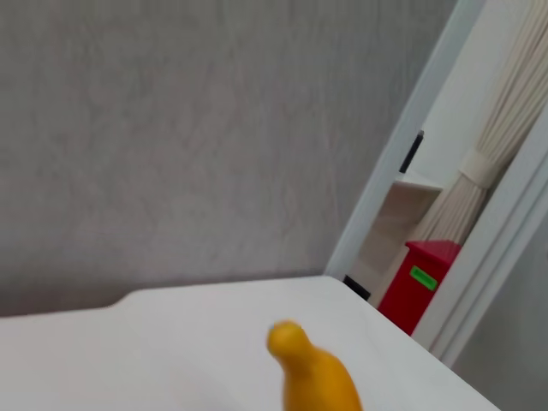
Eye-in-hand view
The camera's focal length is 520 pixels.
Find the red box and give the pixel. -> (419, 283)
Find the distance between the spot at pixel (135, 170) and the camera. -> 0.50 metres
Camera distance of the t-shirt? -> I don't see the t-shirt anywhere in the frame.
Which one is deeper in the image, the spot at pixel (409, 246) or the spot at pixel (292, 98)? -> The spot at pixel (409, 246)
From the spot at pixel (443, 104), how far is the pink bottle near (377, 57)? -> I can't find the pink bottle in this picture.
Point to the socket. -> I can't spot any socket.
